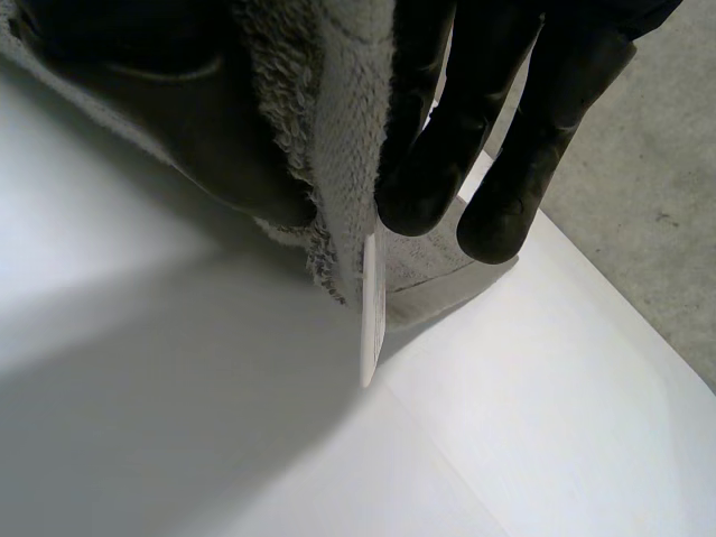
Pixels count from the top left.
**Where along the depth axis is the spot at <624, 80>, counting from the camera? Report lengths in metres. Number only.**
0.571

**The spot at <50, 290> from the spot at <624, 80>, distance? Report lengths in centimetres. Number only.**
67.0

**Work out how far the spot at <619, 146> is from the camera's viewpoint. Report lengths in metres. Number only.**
0.592

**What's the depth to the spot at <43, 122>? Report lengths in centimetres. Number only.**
17.8

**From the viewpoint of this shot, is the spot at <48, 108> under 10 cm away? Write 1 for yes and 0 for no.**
0

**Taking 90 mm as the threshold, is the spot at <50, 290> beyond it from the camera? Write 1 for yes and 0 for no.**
1

